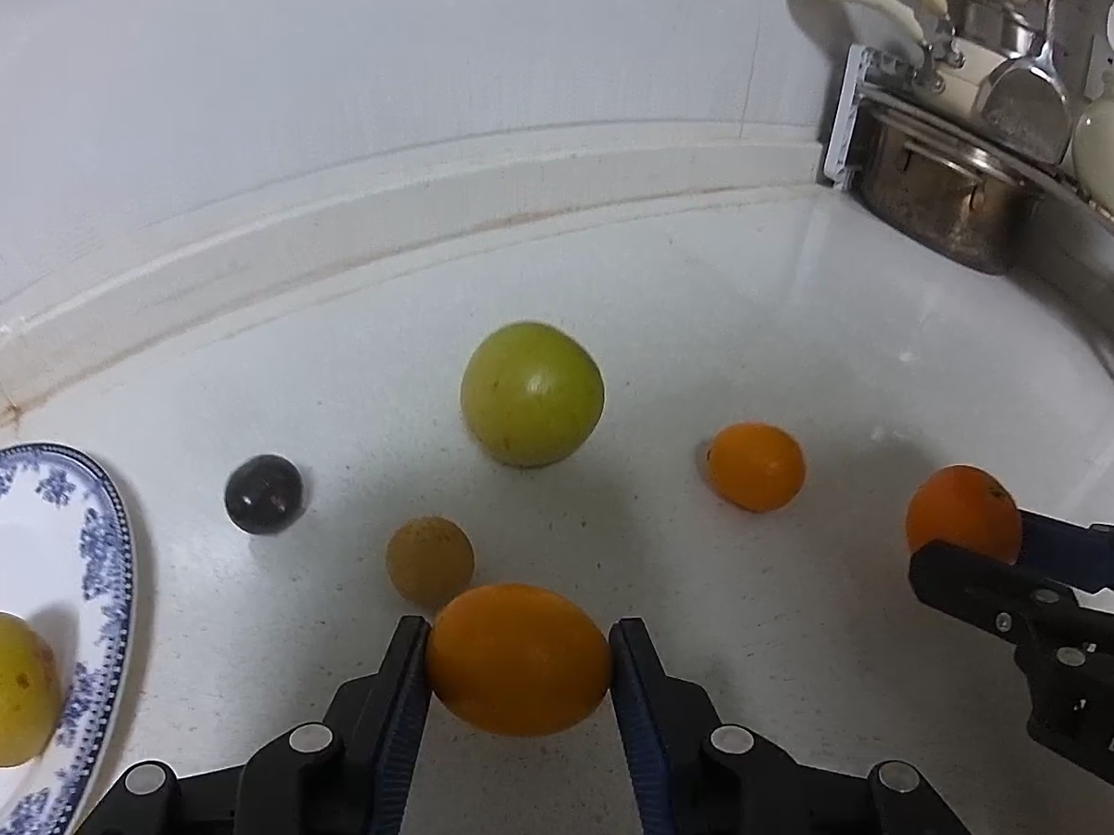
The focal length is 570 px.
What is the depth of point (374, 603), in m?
0.173
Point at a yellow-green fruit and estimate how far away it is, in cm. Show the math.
Pixel: (529, 391)
Edges: (480, 344), (580, 445)
Apparent size = sqrt((580 - 480)^2 + (445 - 344)^2) = 142 px
Real size: about 4.8 cm
Depth = focal length * real size / apparent size = 570 * 4.8 / 142 = 19.3 cm
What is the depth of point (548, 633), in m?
0.105
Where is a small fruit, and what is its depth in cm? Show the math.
Pixel: (518, 663)
Edges: (425, 659), (610, 659)
Apparent size = 610 - 425 = 185 px
Real size: about 3.6 cm
Depth = focal length * real size / apparent size = 570 * 3.6 / 185 = 11.1 cm
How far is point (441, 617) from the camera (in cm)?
11.2
